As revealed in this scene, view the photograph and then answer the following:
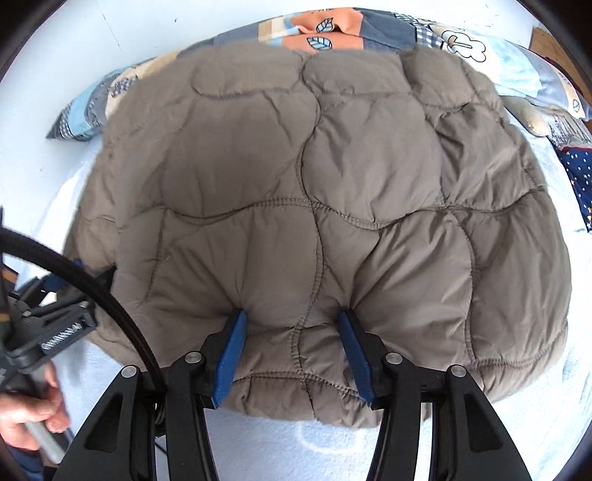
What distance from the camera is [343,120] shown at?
0.123 metres

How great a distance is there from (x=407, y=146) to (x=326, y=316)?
116 millimetres

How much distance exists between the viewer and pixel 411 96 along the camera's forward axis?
5.05 inches

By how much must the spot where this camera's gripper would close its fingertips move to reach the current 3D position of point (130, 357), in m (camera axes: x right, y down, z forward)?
(-0.130, 0.046, 0.005)

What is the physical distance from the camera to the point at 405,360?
2.79 inches

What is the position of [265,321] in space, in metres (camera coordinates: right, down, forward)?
(-0.015, 0.037, 0.122)

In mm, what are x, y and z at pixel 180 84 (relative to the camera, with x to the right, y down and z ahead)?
(-103, -156, 146)

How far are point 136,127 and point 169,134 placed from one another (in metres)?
0.065

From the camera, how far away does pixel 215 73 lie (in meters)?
0.139

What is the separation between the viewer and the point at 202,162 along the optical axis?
0.440 ft

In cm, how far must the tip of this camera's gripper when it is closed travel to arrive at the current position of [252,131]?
11.9

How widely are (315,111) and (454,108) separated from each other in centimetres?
12.2

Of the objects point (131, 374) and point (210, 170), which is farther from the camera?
point (210, 170)

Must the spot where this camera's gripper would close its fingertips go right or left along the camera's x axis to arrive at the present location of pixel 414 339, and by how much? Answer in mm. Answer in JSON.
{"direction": "right", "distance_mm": 66}

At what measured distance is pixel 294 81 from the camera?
14.1cm

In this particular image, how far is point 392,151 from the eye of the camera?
118 mm

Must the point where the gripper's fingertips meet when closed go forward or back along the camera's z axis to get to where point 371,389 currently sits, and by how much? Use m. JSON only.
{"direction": "back", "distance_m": 0.065}

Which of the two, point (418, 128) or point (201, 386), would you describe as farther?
point (418, 128)

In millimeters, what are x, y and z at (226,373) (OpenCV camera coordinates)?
(-26, 46, 77)

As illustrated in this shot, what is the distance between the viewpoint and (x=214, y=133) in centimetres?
13.4

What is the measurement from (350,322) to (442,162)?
0.391 ft

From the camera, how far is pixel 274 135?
0.128m

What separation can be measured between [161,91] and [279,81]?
122mm

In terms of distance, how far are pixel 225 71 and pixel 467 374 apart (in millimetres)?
247

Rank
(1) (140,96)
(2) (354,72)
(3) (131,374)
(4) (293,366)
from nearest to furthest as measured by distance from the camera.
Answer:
(3) (131,374)
(4) (293,366)
(2) (354,72)
(1) (140,96)

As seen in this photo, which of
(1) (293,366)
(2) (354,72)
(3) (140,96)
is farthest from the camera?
(3) (140,96)

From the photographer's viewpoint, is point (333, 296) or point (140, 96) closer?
point (333, 296)
